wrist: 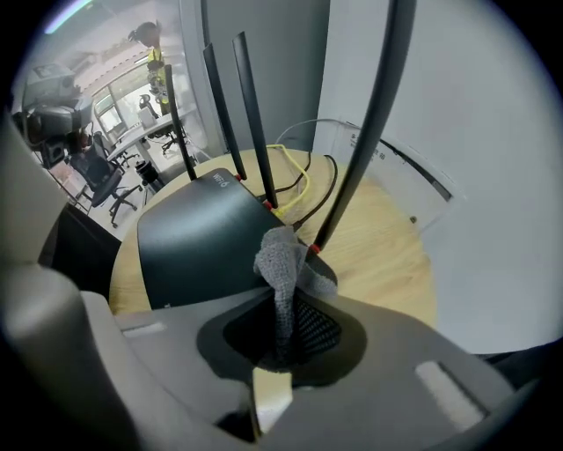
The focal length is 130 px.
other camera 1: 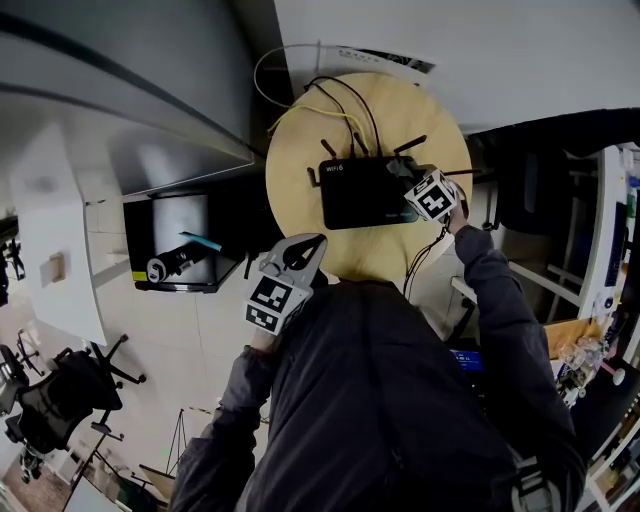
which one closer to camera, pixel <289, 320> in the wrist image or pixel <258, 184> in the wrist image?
pixel <289, 320> in the wrist image
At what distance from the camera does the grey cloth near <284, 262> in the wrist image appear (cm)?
9.9
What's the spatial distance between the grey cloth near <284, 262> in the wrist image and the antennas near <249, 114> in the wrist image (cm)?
13.8
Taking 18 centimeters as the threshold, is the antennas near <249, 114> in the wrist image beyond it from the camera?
Nope
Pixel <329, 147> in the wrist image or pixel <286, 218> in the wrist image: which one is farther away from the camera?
pixel <329, 147> in the wrist image
